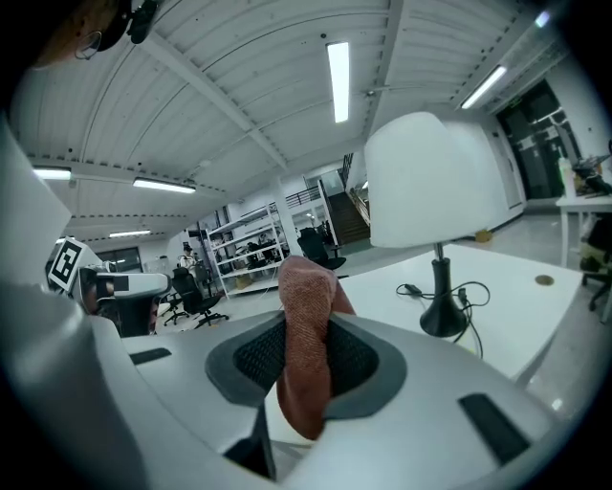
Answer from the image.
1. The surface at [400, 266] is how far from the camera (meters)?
0.58 m
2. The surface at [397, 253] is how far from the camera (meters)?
3.00 m
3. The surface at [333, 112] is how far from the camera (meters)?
2.01 m
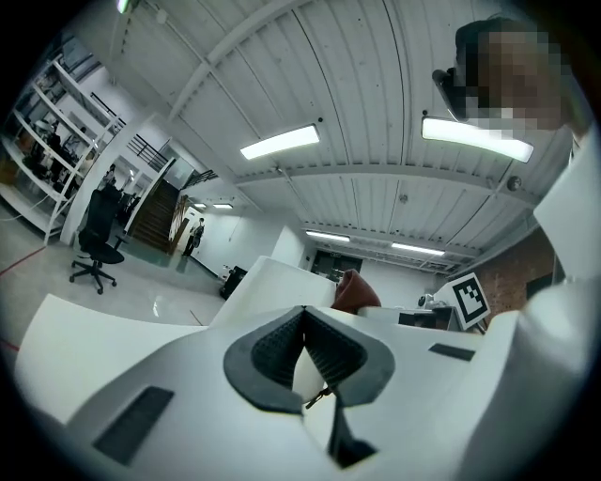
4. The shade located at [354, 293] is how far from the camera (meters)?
0.18 m
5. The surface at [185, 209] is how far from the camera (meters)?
4.39 m
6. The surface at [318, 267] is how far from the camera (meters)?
4.89 m
